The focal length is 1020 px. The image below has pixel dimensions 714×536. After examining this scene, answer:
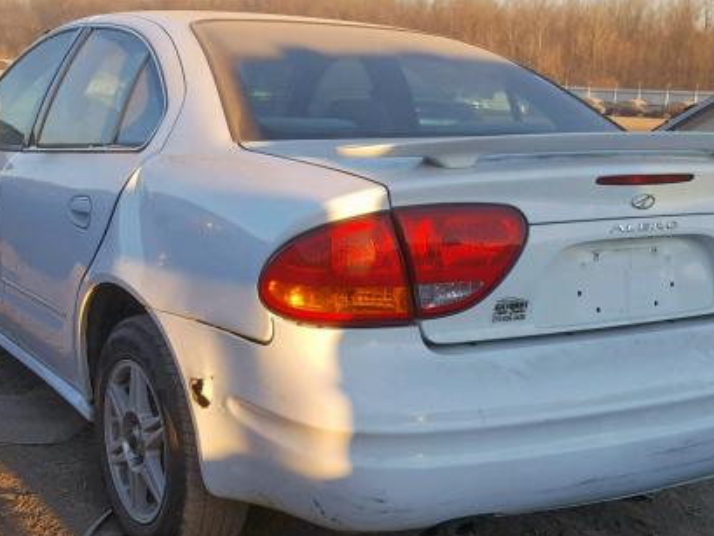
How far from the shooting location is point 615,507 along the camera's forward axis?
3.32m

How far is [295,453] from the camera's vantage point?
229 centimetres

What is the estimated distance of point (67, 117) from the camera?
12.2ft

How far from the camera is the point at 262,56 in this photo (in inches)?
128

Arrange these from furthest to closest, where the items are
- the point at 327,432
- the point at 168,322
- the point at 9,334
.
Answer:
the point at 9,334
the point at 168,322
the point at 327,432

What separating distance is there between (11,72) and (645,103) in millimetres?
44931

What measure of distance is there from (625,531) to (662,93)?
5750 centimetres

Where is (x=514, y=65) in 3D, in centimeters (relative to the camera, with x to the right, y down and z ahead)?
(60, -77, 389)

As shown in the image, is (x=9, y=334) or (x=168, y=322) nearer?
(x=168, y=322)

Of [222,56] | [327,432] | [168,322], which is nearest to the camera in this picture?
[327,432]

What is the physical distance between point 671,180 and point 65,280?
1.89 metres

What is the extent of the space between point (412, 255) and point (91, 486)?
5.78ft

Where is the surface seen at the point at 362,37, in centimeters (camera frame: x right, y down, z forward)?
(2, -83, 371)

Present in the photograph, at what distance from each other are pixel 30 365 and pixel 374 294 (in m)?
2.07

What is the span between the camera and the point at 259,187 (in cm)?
248

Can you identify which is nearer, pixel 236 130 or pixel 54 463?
pixel 236 130

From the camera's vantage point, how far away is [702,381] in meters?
2.54

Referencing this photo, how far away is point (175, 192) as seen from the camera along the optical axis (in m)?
2.74

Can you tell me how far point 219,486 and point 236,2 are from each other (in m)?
74.6

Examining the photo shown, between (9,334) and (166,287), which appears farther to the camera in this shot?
(9,334)

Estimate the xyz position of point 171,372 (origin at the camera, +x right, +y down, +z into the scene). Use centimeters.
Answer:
(-49, 28, 267)

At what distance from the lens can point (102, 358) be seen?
307cm

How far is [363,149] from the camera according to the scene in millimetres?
2419
